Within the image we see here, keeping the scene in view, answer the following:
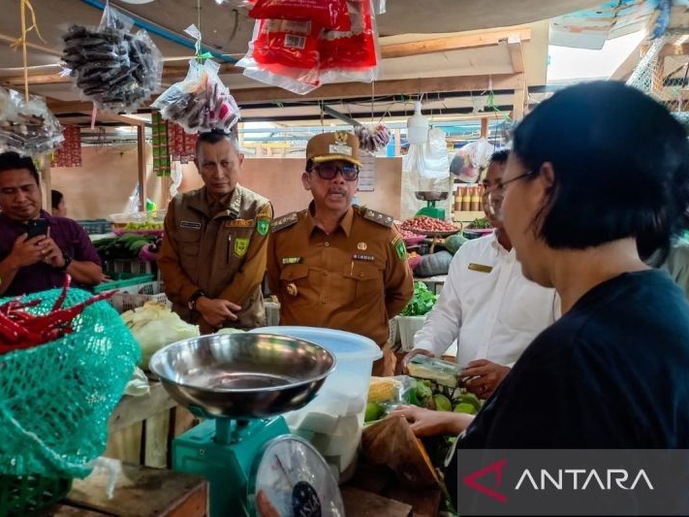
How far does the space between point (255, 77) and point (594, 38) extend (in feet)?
6.99

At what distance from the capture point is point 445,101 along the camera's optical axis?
6797mm

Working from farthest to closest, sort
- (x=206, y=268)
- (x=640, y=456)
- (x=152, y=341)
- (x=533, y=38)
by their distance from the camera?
(x=533, y=38)
(x=206, y=268)
(x=152, y=341)
(x=640, y=456)

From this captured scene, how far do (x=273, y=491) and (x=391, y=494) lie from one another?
1.62 ft

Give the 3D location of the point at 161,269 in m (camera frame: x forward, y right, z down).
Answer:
(2.99, -1.11, 0.06)

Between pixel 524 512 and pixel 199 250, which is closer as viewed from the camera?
pixel 524 512

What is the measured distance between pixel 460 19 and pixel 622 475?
8.32 ft

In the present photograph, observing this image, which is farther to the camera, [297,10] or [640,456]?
[297,10]

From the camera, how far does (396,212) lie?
8.37 metres

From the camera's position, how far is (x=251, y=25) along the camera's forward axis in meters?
3.04

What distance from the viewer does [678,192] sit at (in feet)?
3.15

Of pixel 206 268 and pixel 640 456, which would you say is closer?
pixel 640 456

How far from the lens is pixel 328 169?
8.46 ft

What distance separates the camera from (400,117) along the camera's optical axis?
8308mm

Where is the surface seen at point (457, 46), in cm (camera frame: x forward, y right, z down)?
(378, 86, -161)

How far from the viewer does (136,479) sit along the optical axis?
99 centimetres

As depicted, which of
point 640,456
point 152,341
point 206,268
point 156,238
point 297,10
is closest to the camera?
point 640,456

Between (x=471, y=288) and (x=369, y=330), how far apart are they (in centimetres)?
59

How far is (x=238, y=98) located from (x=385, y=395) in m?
4.58

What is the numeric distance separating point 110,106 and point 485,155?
453cm

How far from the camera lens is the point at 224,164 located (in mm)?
2850

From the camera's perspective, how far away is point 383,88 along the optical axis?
5.06 metres

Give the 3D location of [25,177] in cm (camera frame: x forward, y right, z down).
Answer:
(248, -161, -41)
